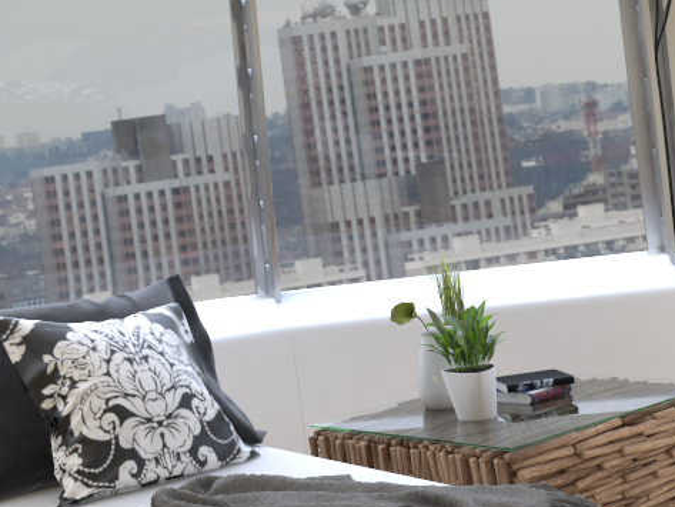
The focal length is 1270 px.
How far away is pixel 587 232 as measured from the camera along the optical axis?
18.3 ft

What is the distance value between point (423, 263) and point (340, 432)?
5.50 feet

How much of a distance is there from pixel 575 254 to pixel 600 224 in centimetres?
17

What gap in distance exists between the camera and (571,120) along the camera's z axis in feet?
17.8

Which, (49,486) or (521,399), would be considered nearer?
(49,486)

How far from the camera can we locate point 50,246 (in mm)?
5326

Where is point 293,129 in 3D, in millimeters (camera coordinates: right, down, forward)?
(-194, -545, 5556)

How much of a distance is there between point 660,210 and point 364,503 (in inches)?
120

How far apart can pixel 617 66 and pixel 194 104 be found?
5.77 ft

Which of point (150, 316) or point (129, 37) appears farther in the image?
point (129, 37)

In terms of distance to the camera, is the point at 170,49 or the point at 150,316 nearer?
the point at 150,316

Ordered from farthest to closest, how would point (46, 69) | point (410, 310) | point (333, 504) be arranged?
point (46, 69) → point (410, 310) → point (333, 504)

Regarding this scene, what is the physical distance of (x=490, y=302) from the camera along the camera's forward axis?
5.21 meters

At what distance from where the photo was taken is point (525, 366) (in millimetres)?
5175

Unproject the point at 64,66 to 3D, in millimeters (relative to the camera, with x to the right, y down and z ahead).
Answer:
(-1125, -773, 5126)

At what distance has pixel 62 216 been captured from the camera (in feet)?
17.4

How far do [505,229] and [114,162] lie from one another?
5.63ft

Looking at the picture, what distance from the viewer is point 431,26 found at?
5.34 m

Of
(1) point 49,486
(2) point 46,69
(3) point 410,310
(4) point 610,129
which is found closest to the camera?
(1) point 49,486

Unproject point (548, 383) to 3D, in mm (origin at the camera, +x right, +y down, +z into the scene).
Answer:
(665, 410, 4186)

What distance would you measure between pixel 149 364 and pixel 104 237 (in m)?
2.02

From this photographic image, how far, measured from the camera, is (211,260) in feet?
18.6

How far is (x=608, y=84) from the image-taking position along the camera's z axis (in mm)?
5358
